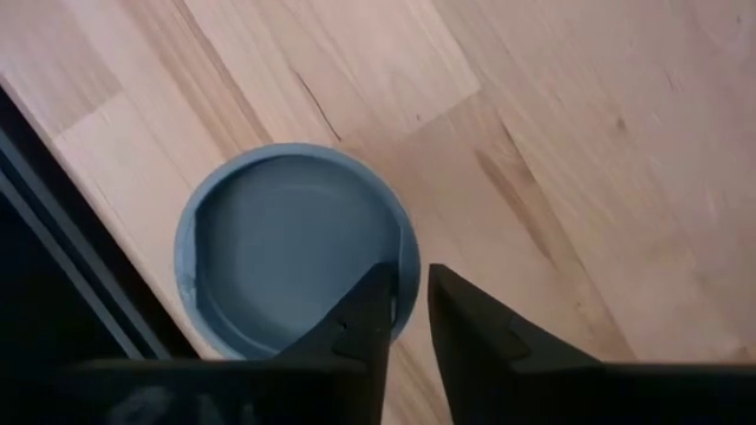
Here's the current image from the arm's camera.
Prompt: To grab the black frame rail at (72, 272), do I steer left or right? Reply in plain English.
Response: Should be left.

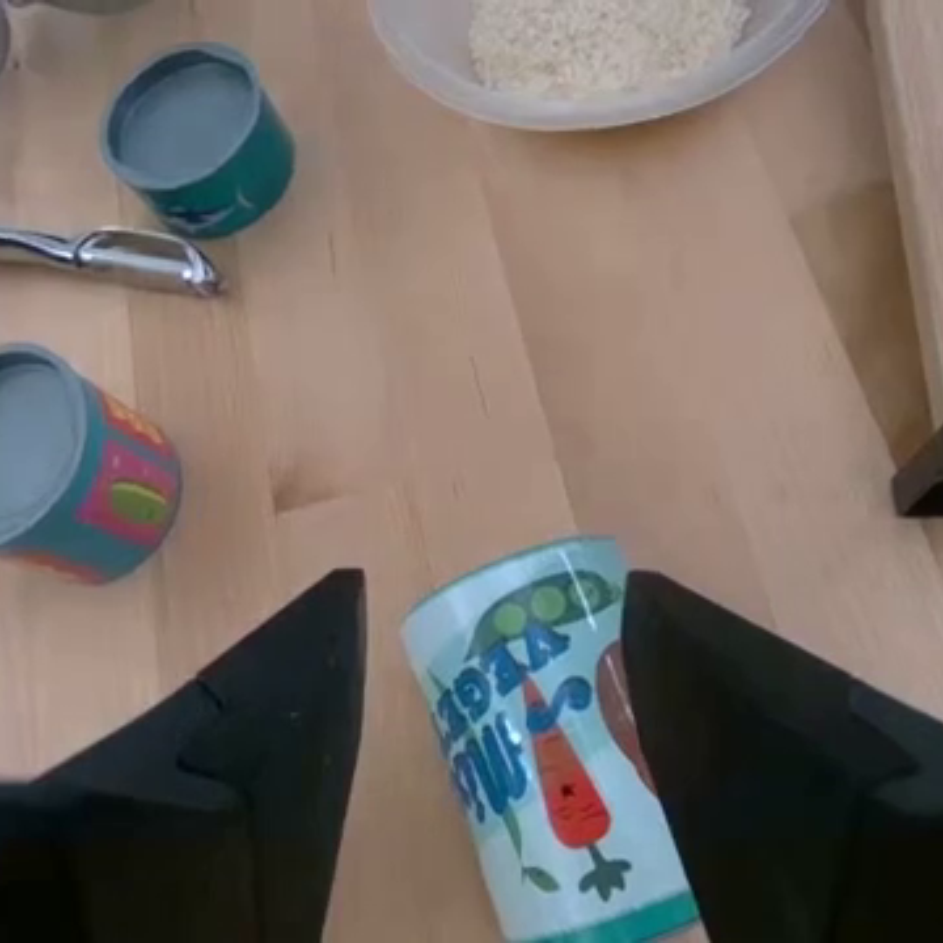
Prompt: To grab the toppled can at (546, 742), do I steer left or right? Reply in plain English.
Response: Should be right.

